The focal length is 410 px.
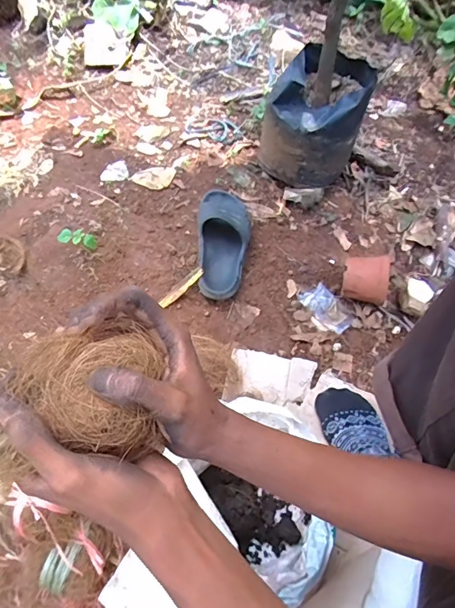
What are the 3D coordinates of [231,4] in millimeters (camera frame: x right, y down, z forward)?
(14, -1093, 1488)

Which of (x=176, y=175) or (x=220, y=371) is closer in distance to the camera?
(x=220, y=371)

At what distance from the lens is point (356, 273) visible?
831 mm

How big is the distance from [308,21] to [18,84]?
1043mm

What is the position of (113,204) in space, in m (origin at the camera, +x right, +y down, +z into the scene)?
(-0.281, -0.245, 1.002)

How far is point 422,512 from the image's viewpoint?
0.34 meters

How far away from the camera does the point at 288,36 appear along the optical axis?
56.46 inches

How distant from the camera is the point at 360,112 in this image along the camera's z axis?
93.2 cm

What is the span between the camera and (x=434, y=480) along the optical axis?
14.03 inches

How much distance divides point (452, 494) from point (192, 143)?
1.04 m

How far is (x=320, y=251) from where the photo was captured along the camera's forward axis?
961 millimetres

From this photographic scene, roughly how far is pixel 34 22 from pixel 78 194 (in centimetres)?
81.2

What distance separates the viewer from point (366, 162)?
113.5cm

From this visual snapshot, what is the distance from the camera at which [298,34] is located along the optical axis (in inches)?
57.63

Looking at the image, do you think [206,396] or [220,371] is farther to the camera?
[220,371]

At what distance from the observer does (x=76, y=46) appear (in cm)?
130.3

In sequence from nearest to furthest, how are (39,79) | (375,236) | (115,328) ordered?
(115,328) < (375,236) < (39,79)

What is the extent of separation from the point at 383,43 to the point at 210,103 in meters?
0.78

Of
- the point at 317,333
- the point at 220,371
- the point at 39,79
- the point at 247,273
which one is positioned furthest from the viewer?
the point at 39,79

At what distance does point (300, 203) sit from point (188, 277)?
1.215 ft

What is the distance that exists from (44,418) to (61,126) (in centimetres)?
114.5

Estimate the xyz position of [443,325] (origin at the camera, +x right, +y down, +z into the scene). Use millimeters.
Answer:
(243, 24, 466)
